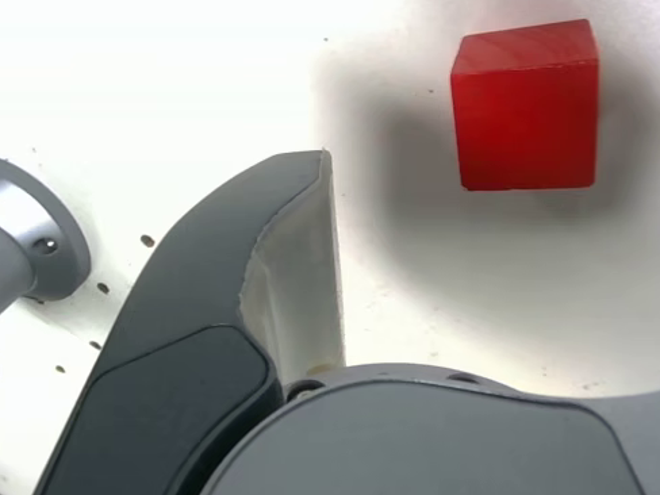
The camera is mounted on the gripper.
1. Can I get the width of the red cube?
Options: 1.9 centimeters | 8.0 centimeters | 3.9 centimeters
3.9 centimeters
